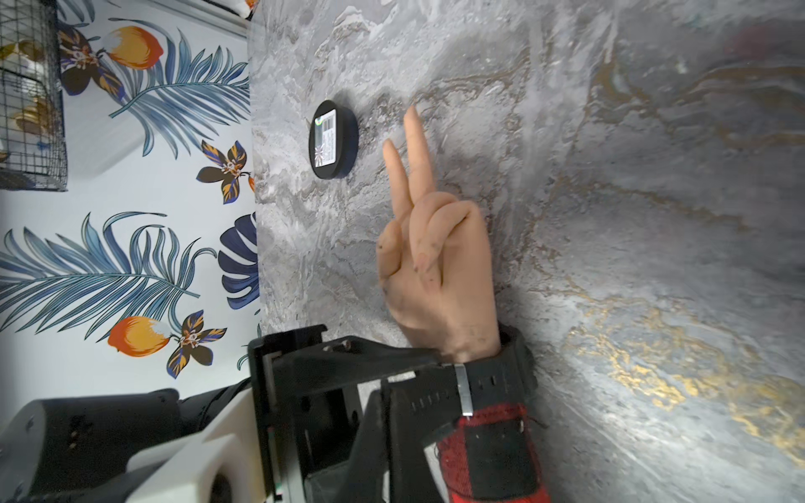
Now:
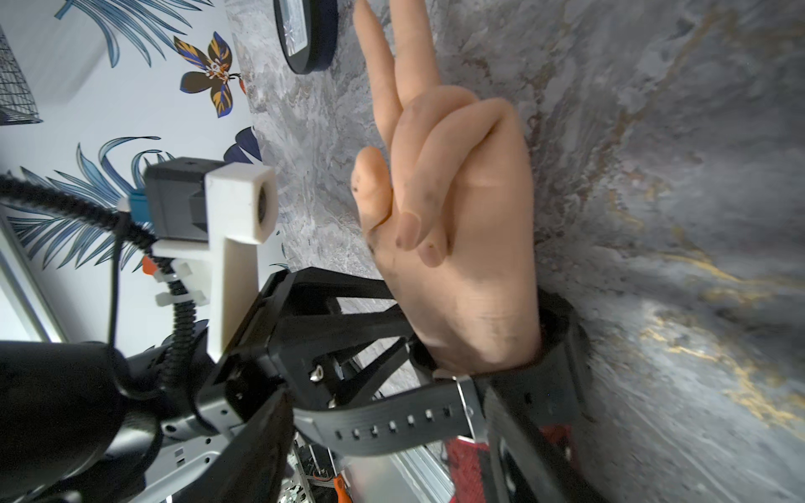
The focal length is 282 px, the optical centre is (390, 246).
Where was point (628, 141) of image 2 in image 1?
[537, 230]
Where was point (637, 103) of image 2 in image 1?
[538, 212]
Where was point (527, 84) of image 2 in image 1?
[483, 198]
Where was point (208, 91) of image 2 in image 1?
[220, 182]
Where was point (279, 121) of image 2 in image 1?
[286, 211]
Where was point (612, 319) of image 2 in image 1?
[545, 339]
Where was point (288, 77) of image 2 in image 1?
[305, 179]
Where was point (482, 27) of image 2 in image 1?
[456, 167]
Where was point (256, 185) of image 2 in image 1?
moved
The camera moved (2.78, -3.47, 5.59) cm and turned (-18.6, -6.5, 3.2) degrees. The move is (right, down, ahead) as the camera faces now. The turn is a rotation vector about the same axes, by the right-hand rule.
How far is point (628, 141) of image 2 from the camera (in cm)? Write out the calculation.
In image 1: (537, 230)
Lens distortion: small
With the camera's turn undone = (537, 230) rotated by (18.6, 6.5, -3.2) degrees = (592, 117)
Disparity in x = 592 - 628 = -36 px
Pixels from centre = 592 - 390 = 202 px
Depth = (focal length · move right - pixels from centre · move ahead) / disparity = (282 · 2.78 - 202 · 5.59) / (-36) = (783.96 - 1129.18) / (-36) = -345.22 / (-36) = 9.6 cm
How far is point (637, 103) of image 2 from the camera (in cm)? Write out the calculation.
In image 1: (538, 212)
Lens distortion: small, but non-square pixels can throw off triangulation
Depth ≈ 8.8 cm
